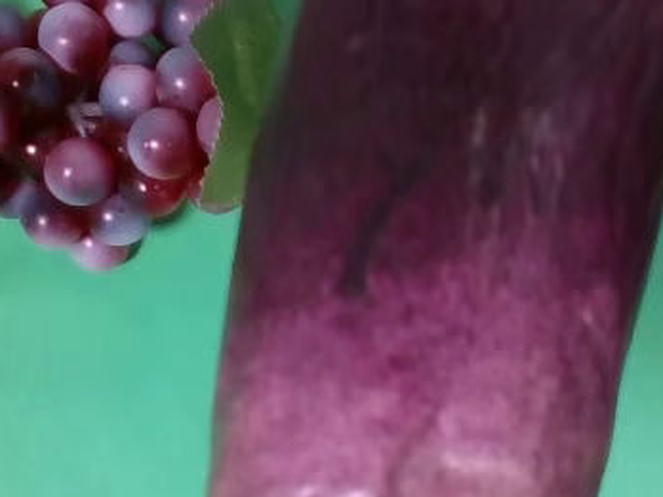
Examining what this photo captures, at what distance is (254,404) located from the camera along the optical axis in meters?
0.097

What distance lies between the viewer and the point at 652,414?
0.324 meters

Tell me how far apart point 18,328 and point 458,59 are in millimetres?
294

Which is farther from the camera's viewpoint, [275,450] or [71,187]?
[71,187]

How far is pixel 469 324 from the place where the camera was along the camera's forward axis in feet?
0.300

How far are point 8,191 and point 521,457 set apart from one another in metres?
0.276

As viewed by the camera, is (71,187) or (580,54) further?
(71,187)

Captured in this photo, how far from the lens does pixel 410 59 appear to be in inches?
3.64

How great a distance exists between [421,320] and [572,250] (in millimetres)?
13

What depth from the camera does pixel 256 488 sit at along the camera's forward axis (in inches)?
3.75

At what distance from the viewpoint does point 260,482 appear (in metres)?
0.095

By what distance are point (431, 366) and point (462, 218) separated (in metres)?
0.012

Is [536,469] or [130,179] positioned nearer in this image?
[536,469]

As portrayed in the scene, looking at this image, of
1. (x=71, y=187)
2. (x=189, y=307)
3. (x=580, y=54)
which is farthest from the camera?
(x=189, y=307)

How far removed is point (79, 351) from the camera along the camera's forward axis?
35.7 centimetres

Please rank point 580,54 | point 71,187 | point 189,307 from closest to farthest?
point 580,54
point 71,187
point 189,307

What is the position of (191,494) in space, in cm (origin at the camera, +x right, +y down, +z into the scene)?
(-4.2, 7.3, 34.1)

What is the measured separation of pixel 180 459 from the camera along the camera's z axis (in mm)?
344

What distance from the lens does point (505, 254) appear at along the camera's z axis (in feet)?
0.301

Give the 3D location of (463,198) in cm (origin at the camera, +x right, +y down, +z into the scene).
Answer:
(1.0, -0.4, 9.1)

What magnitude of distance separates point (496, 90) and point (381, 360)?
2.3 centimetres

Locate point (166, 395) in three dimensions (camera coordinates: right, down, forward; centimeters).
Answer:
(-5.0, 4.4, 34.9)
